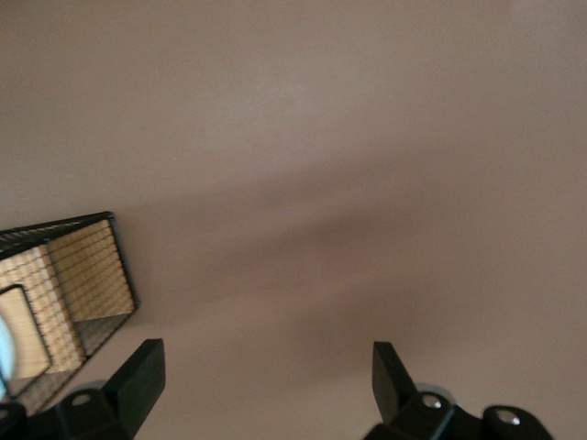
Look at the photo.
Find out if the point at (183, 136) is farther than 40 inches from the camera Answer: Nope
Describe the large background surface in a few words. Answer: A plain, smooth beige-brown surface
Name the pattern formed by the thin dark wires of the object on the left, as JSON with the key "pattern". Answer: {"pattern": "grid"}
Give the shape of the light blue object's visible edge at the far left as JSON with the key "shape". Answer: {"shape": "curved"}
